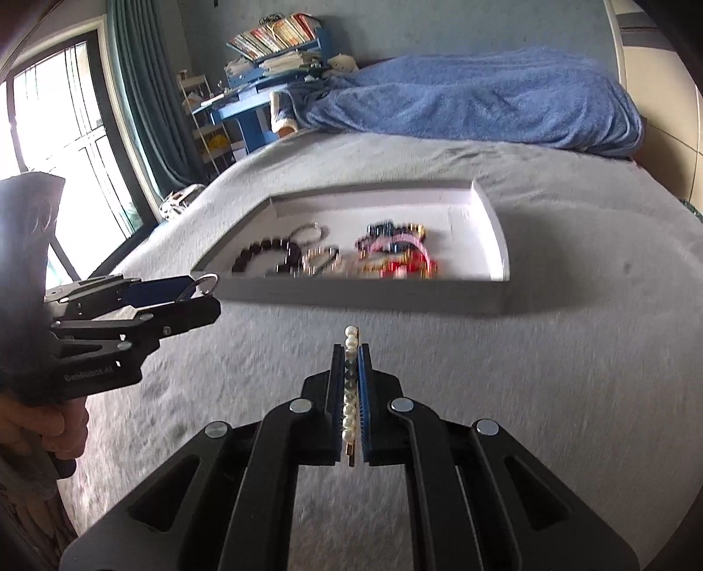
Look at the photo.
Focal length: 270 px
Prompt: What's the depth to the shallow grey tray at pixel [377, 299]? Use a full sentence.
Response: The scene depth at the shallow grey tray at pixel [377, 299] is 200 mm.

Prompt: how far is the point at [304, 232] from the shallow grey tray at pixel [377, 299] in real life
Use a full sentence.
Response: The straight-line distance between the shallow grey tray at pixel [377, 299] and the point at [304, 232] is 175 mm.

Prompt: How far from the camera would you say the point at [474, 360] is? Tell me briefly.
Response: The point at [474, 360] sits 161 mm from the camera.

